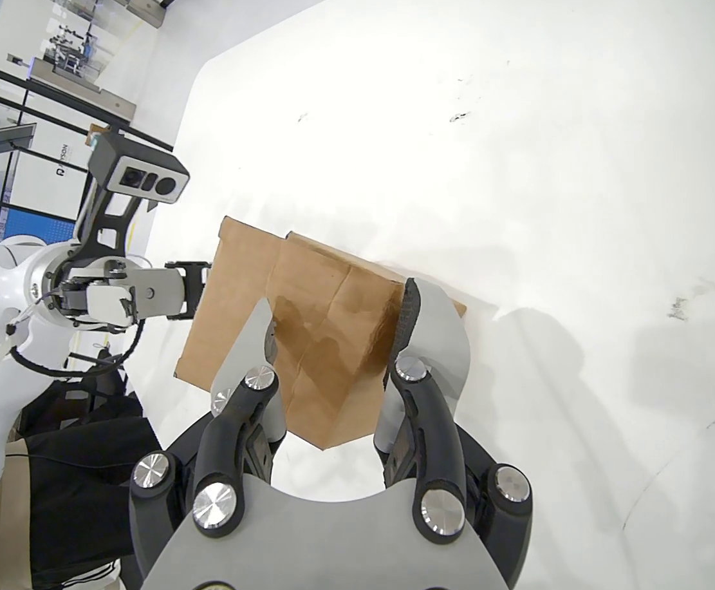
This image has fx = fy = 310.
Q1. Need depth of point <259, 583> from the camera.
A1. about 4.7 centimetres

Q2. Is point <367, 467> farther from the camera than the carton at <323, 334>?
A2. yes

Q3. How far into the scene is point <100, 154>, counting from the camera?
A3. about 20.6 centimetres

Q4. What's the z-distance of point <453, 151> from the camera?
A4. about 20.8 centimetres

